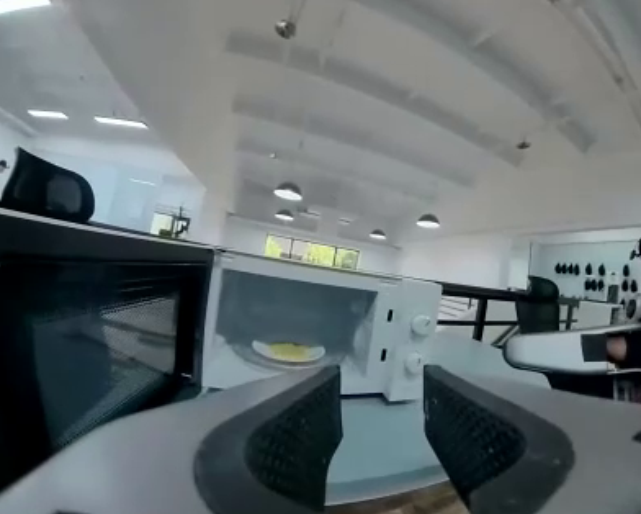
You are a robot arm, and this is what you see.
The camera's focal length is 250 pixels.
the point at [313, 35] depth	2.37 m
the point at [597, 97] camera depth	1.53 m
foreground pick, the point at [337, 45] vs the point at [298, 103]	the point at [337, 45]
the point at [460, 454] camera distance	0.07 m
